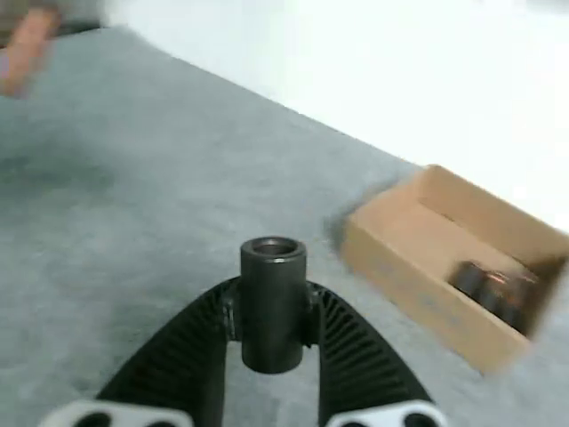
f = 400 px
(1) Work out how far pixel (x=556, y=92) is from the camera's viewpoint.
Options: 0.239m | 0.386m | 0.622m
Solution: 0.386m
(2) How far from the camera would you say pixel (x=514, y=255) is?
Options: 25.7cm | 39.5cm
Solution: 39.5cm
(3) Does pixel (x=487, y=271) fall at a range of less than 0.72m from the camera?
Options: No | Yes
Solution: Yes
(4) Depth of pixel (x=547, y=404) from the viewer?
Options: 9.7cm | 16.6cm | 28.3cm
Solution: 28.3cm
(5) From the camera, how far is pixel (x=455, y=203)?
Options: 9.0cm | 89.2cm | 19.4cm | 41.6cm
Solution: 41.6cm
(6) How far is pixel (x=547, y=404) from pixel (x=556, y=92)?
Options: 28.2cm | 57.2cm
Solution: 28.2cm
